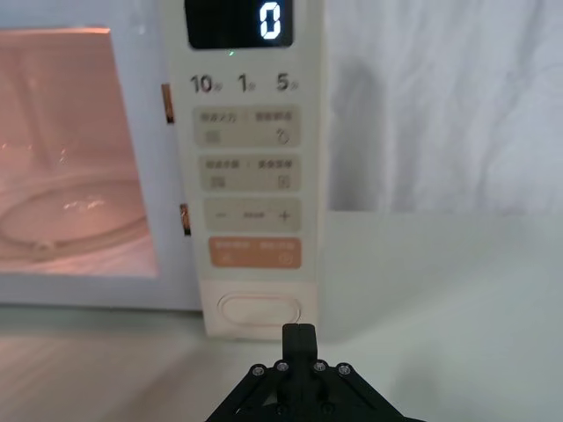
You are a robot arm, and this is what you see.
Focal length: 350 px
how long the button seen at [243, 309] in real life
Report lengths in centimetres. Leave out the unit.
5.7

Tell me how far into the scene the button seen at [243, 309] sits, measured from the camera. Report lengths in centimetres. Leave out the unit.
24.3

